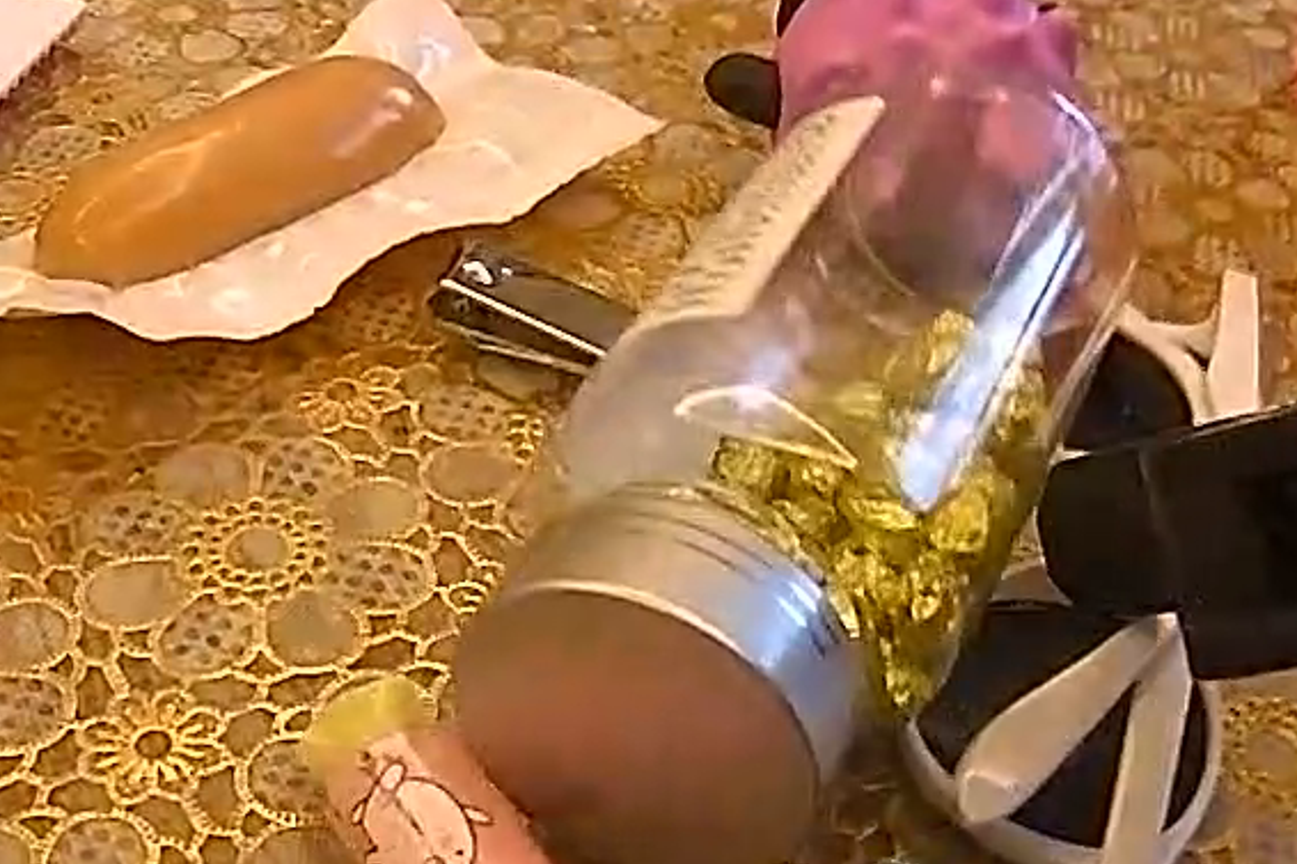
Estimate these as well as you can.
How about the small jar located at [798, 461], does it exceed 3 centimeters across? Yes
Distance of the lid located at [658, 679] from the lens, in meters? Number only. 0.155
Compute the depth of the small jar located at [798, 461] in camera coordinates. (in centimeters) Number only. 16.4
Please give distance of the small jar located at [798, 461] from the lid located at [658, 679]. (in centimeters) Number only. 2.7
